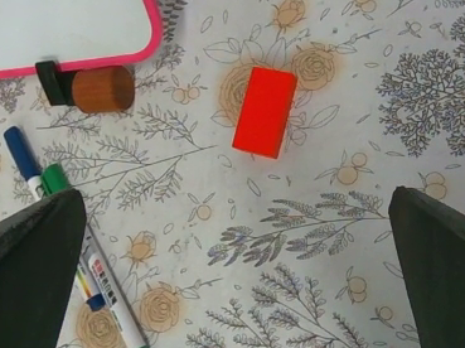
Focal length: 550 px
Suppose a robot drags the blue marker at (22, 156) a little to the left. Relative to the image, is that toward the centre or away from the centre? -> Away from the centre.
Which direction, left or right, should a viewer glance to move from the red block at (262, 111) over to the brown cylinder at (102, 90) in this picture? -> Left.
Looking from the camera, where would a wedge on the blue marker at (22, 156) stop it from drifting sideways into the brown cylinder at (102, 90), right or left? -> Right.
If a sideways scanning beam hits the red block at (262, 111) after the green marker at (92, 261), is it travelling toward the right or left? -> Right.
